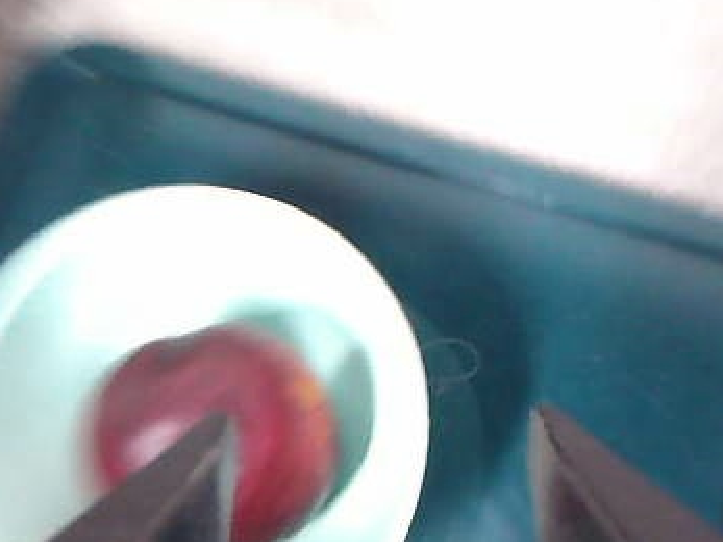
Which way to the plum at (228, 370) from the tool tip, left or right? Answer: My answer: left.
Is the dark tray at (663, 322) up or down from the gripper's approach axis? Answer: The gripper should go down.
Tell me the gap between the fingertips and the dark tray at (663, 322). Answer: About 15.9cm straight-line.
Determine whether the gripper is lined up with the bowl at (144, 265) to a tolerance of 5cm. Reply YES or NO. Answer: NO
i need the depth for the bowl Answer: Roughly 26.0cm from the viewpoint.
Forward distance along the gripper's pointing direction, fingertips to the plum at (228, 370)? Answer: The plum at (228, 370): 9.4cm.
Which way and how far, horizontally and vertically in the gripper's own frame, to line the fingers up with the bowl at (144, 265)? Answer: You'd move 6.5cm left and 3.5cm down.
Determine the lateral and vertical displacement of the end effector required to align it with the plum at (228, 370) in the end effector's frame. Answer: The gripper should go 3.7cm left and 4.5cm down.
